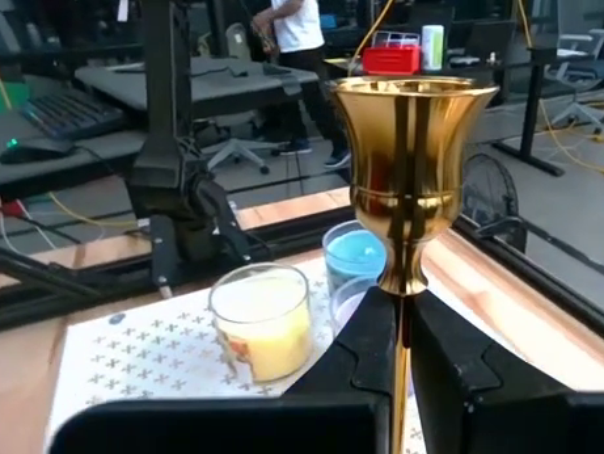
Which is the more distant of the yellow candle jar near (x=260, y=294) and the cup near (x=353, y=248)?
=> the cup
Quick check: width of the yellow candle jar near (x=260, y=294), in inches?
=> approximately 2 inches
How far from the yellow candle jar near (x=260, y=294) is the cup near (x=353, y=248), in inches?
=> approximately 3 inches
